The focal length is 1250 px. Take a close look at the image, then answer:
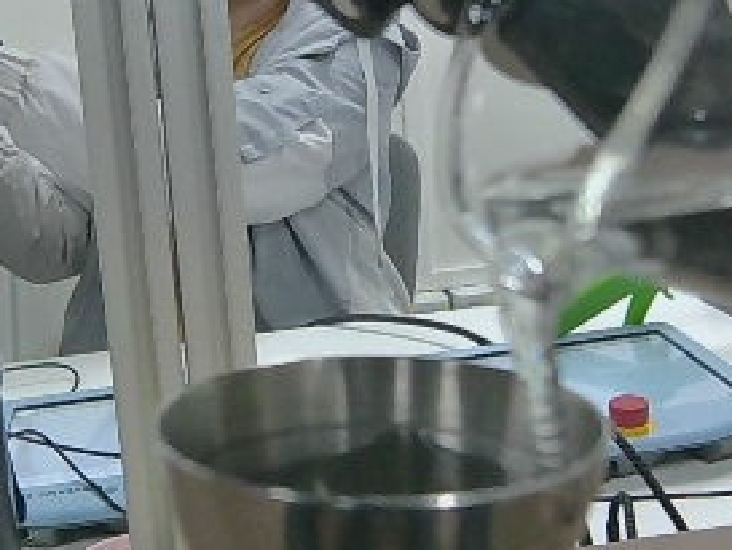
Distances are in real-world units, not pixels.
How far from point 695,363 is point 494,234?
3.000 ft

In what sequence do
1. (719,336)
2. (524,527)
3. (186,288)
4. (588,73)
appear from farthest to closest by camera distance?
(719,336) → (186,288) → (588,73) → (524,527)

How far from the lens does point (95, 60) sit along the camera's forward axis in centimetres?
48.9

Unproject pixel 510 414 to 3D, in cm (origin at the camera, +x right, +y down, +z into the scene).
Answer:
(2.3, 2.2, 20.0)

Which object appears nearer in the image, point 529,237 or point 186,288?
point 529,237

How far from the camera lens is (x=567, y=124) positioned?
163 mm

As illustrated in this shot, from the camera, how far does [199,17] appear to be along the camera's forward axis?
491 mm

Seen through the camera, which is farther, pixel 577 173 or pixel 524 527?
pixel 577 173

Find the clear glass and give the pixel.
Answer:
(711, 105)

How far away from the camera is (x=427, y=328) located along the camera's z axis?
4.034 feet

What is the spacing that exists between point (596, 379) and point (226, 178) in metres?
0.596

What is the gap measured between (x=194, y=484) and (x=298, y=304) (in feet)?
3.873

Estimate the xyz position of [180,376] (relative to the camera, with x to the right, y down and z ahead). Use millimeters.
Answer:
(-79, 43, 528)

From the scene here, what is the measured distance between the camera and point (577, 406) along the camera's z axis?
0.192 meters

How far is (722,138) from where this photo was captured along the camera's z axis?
153 millimetres

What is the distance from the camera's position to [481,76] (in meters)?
0.170

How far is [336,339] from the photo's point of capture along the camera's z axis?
3.937 ft

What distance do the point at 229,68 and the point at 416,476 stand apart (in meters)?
0.329
